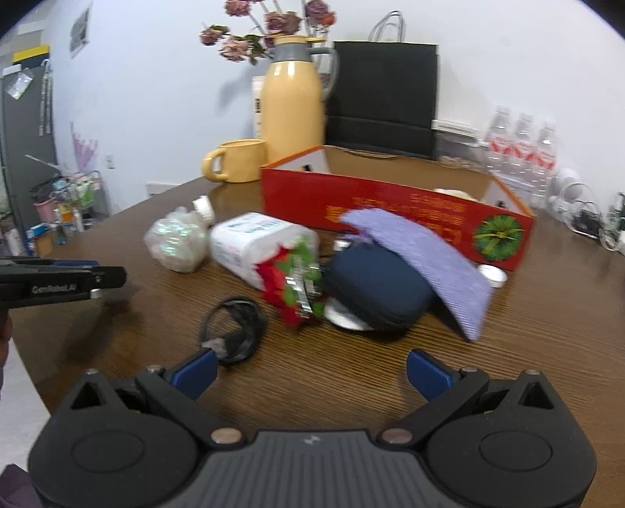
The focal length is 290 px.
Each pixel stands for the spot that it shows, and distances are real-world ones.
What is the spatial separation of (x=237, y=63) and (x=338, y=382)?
989 mm

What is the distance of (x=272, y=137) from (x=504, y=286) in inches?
19.70

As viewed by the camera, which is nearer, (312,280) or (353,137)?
(312,280)

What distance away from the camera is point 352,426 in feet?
0.48

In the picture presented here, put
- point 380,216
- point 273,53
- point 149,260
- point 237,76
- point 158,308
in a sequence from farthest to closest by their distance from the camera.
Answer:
point 237,76, point 273,53, point 149,260, point 380,216, point 158,308

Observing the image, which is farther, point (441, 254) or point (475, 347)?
point (441, 254)

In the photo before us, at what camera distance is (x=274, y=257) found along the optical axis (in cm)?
20.3

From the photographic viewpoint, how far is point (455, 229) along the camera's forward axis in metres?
0.29

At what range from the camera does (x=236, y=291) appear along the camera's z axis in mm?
244

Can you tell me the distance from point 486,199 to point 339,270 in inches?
15.62

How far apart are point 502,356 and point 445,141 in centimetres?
50.3

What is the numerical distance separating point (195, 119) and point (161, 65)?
0.34m

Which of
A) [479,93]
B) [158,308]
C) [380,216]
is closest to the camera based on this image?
[158,308]

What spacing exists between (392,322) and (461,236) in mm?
181

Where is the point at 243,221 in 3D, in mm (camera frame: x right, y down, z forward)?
(-65, -57, 265)

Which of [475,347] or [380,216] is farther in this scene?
[380,216]

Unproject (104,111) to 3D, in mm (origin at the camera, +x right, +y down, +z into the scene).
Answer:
(-1153, -940, 1086)

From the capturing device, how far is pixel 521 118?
474 mm

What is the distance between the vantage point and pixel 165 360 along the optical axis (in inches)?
7.02

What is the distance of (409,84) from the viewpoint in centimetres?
49.5

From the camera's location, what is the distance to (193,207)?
42.8 centimetres

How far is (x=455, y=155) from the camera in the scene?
52.6cm

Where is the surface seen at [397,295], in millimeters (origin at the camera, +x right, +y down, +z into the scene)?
(53, 8, 179)
